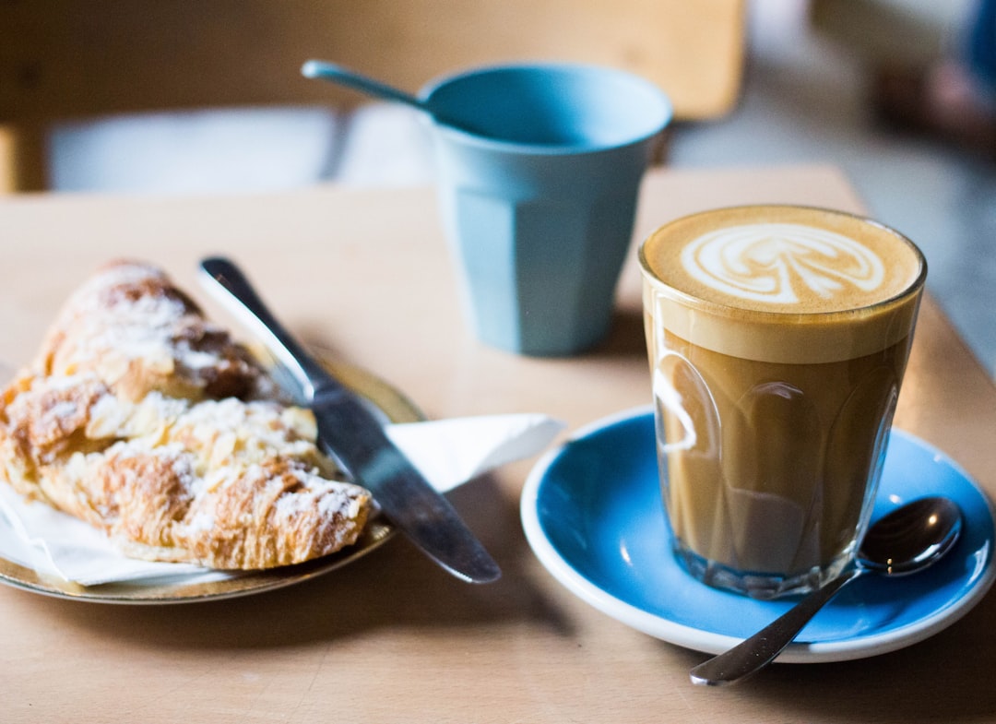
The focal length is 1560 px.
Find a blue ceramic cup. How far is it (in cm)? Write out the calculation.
Location: (542, 195)
Endpoints: (532, 354), (551, 64)
Apparent size = sqrt((551 - 532)^2 + (354 - 64)^2) = 291 px
True size ≈ 10.6 cm
Distance = focal length * true size / apparent size = 1560 * 10.6 / 291 = 56.8 cm
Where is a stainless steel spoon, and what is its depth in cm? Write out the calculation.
Location: (875, 554)
Endpoints: (702, 684), (955, 504)
Apparent size = sqrt((955 - 702)^2 + (684 - 504)^2) = 310 px
True size ≈ 8.8 cm
Distance = focal length * true size / apparent size = 1560 * 8.8 / 310 = 44.3 cm
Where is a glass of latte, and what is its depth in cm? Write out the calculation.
Location: (774, 385)
Endpoints: (756, 597), (788, 208)
Apparent size = sqrt((788 - 756)^2 + (597 - 208)^2) = 390 px
True size ≈ 10.8 cm
Distance = focal length * true size / apparent size = 1560 * 10.8 / 390 = 43.2 cm
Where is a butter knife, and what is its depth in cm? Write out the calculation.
Location: (359, 436)
Endpoints: (207, 260), (481, 583)
Apparent size = sqrt((481 - 207)^2 + (583 - 260)^2) = 424 px
True size ≈ 13.0 cm
Distance = focal length * true size / apparent size = 1560 * 13.0 / 424 = 47.8 cm
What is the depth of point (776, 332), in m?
0.405
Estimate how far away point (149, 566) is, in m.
0.432
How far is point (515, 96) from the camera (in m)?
0.608
